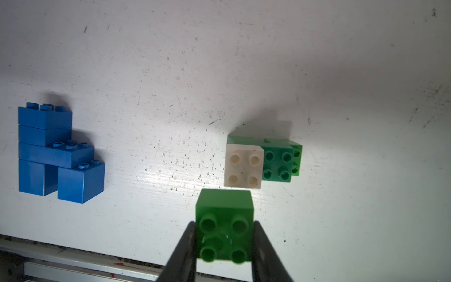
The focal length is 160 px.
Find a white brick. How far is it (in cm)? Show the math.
Pixel: (242, 166)
Edge pixels: (225, 164), (262, 167)
Span in the image = √((262 − 225)² + (167 − 164)²) = 37 px
True span ≈ 3.2 cm
Distance from the camera = focal length × true span / span in the image = 160 × 3.2 / 37 = 13.8 cm
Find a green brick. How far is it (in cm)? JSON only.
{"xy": [224, 225], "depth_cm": 8.4}
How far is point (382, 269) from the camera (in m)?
0.222
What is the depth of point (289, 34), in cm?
18.6
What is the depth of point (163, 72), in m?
0.194
